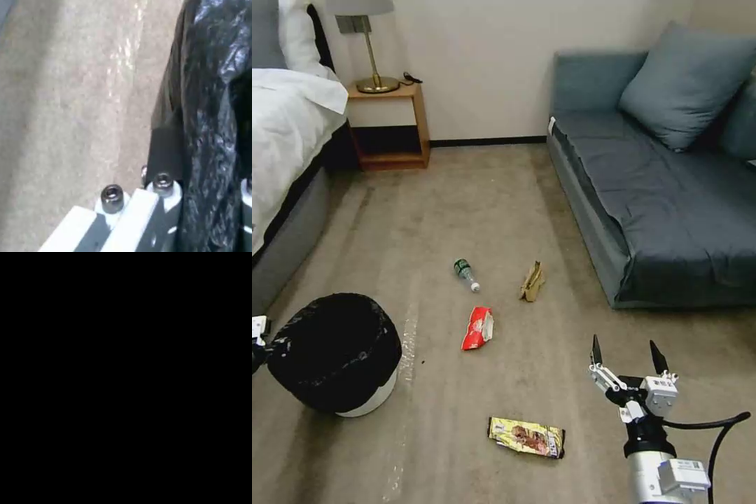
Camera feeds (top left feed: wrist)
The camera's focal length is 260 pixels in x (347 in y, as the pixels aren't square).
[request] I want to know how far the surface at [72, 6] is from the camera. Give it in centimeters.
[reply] 45.0 cm.
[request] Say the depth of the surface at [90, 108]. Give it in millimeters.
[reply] 398 mm.
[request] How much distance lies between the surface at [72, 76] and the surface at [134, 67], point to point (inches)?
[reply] 3.9 in.
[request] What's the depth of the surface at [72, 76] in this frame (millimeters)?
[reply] 417 mm.
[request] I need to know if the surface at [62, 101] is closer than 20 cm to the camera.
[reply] No.
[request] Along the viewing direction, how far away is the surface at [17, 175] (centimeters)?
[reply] 39.2 cm.
